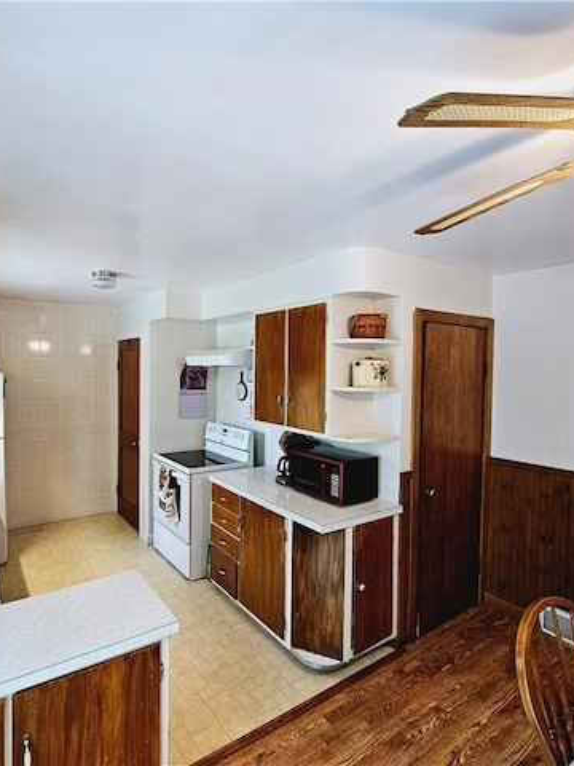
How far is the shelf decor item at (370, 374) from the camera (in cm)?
245.7
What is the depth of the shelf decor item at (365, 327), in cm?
240.6
